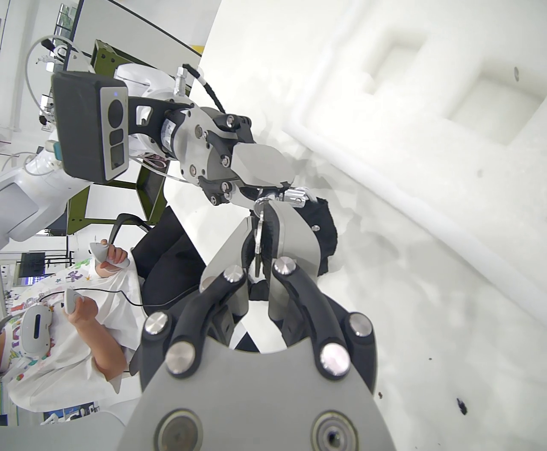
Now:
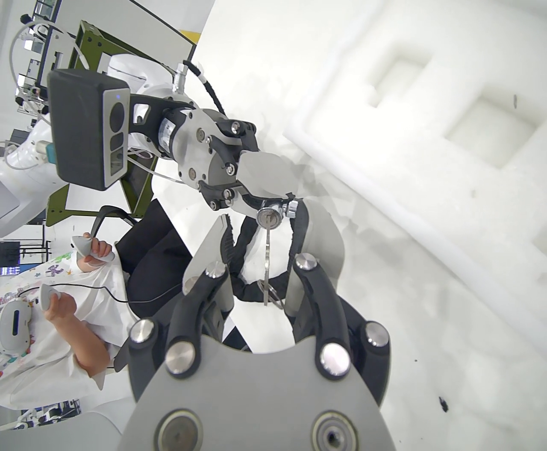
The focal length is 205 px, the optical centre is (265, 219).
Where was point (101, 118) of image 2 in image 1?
[100, 113]
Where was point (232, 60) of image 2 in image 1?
[234, 65]
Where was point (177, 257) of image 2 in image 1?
[188, 260]
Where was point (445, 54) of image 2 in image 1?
[440, 34]
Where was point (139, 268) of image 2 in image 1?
[153, 272]
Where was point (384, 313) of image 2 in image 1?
[394, 308]
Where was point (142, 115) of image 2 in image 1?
[145, 117]
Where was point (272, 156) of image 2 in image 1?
[267, 147]
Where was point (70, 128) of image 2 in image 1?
[72, 124]
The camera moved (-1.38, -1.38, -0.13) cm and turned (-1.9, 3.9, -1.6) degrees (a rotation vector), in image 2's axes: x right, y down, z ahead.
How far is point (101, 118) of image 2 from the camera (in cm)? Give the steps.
In image 1: (100, 113)
Lens distortion: too large to triangulate
Estimated depth ≈ 11.0 cm
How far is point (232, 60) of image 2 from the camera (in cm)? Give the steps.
In image 1: (234, 65)
Lens distortion: too large to triangulate
Estimated depth ≈ 35.7 cm
